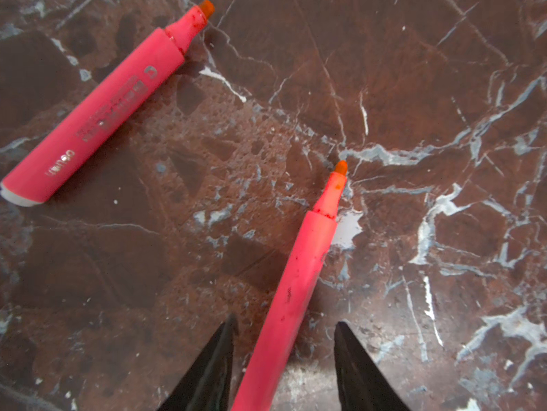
### Report the depth value at the spot at pixel column 268, row 250.
1. 4.4 in
2. 2.1 in
3. 0.5 in
4. 1.0 in
1.

### please estimate depth for the spot at pixel column 377, row 326
1. 7.7 in
2. 4.3 in
3. 13.7 in
2.

### Out of the spot at pixel column 65, row 60 and the spot at pixel column 212, row 363, which one is the farther away?
1. the spot at pixel column 212, row 363
2. the spot at pixel column 65, row 60
2.

### Camera-to-spot at pixel column 240, row 44 range?
1. 7.6 in
2. 12.5 in
3. 4.6 in
3.

### how far away is the spot at pixel column 377, row 326 from the spot at pixel column 212, row 363
1. 3.1 in
2. 10.4 in
3. 4.6 in
4. 7.0 in
1.

### So is the spot at pixel column 385, row 101 further from the camera than 3.3 in, would you say?
1. No
2. Yes
2.

